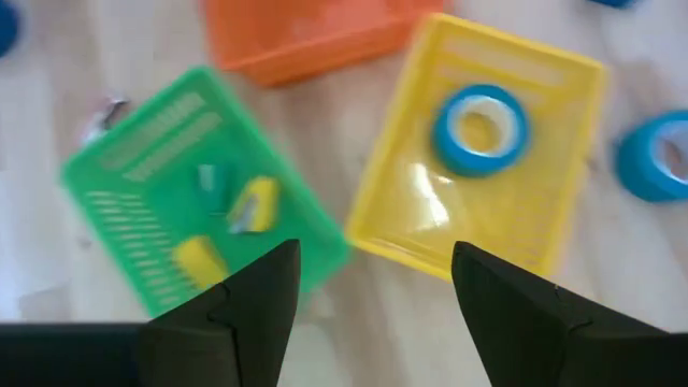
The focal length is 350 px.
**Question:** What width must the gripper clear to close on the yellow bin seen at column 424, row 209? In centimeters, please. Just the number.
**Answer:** 11.3

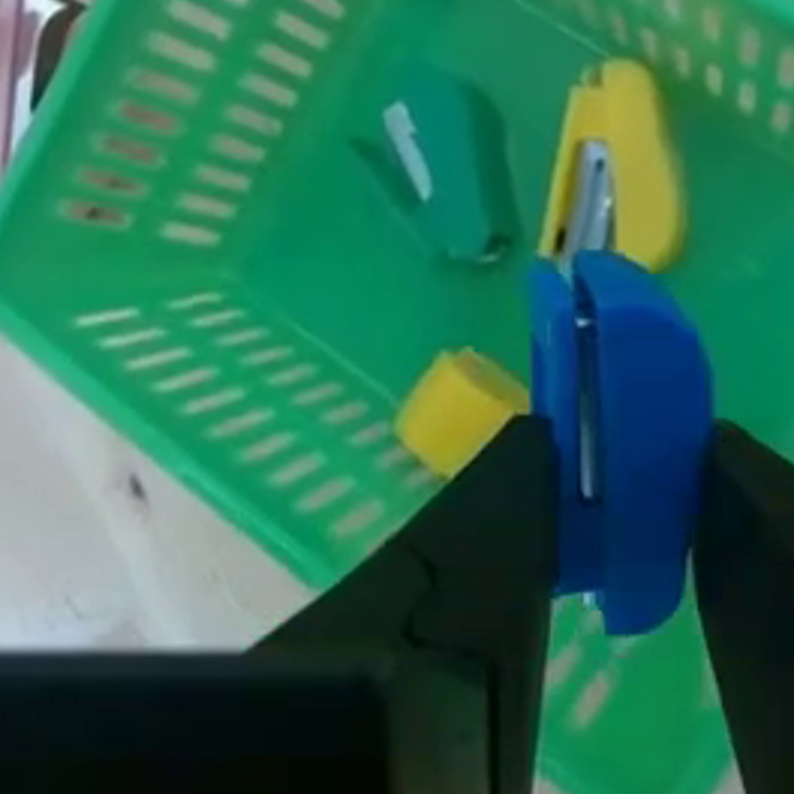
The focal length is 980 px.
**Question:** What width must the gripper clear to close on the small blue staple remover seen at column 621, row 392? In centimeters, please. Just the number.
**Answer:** 1.5

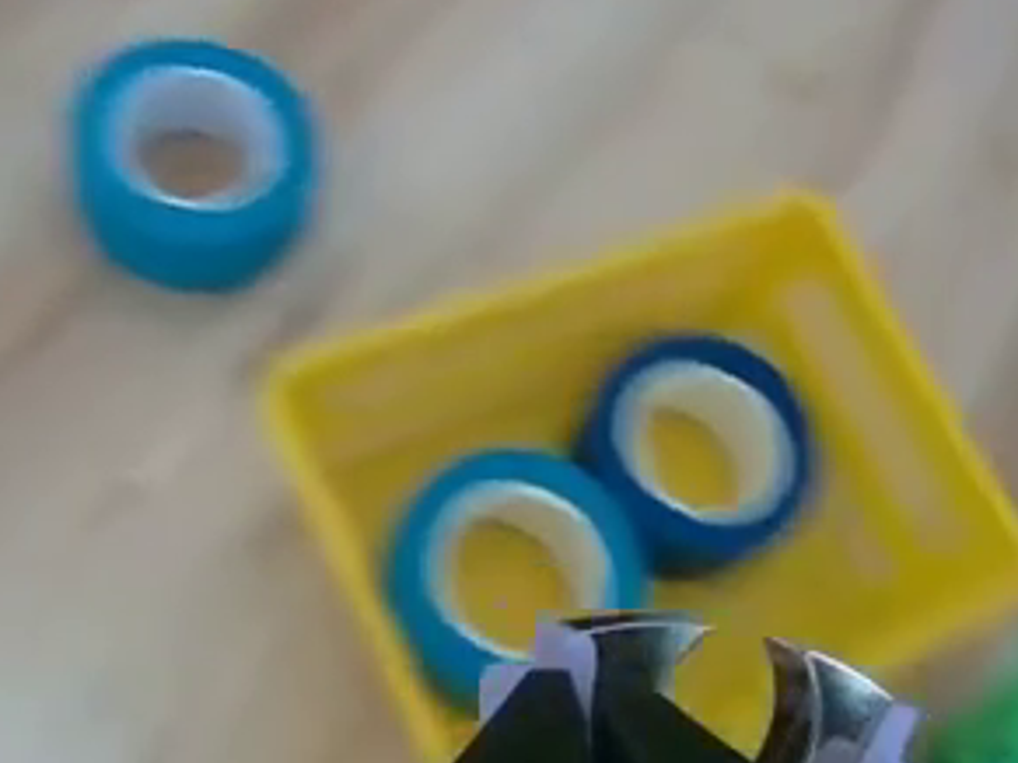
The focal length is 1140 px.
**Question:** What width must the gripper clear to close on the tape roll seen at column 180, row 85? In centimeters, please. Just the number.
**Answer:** 5.9

